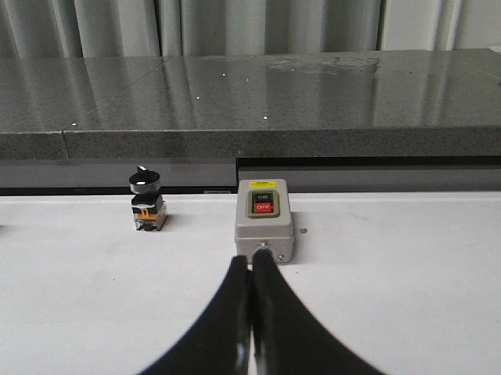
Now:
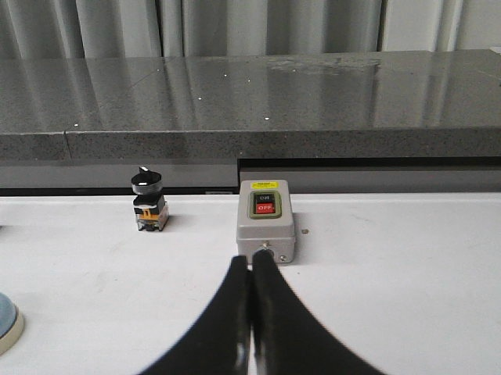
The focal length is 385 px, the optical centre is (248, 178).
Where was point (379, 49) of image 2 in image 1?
[378, 48]
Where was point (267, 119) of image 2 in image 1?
[265, 118]
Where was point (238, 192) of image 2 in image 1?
[236, 191]
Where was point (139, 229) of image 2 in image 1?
[137, 228]
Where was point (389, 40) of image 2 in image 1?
[388, 39]
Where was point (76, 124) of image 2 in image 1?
[74, 123]
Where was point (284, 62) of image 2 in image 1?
[283, 62]
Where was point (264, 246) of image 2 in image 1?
[262, 245]
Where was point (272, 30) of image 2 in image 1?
[271, 29]
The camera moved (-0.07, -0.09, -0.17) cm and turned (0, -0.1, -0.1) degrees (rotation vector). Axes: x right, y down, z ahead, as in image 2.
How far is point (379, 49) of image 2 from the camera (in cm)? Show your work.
In image 1: (378, 48)
Lens distortion: small
With the camera's turn undone = (378, 48) rotated by (0, 0.1, 0.1) degrees = (379, 48)
Shift in y = 48 - 49 = -1 px, too small to triangulate
Depth ≈ 104.2 cm
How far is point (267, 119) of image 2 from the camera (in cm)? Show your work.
In image 1: (265, 118)
Lens distortion: small
With the camera's turn undone = (265, 118) rotated by (0, 0.1, 0.1) degrees = (266, 118)
Shift in x = 266 - 267 = -1 px, too small to triangulate
Depth ≈ 53.1 cm
